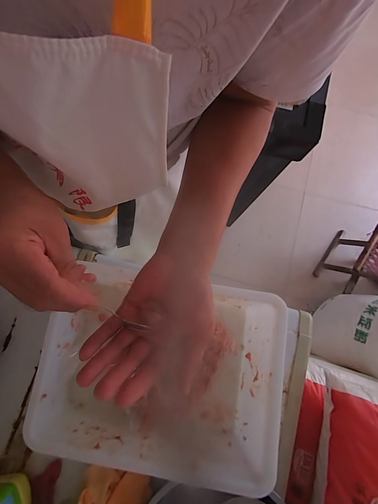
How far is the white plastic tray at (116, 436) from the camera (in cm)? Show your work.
Endpoints: (41, 350), (281, 400)
Physical size ~ 43.1 cm
Apparent size = sqrt((281 - 41)**2 + (400 - 350)**2) = 245 px
Focal length ~ 260 px
Distance from the camera = focal length * physical size / apparent size = 260 * 43.1 / 245 = 45.7 cm
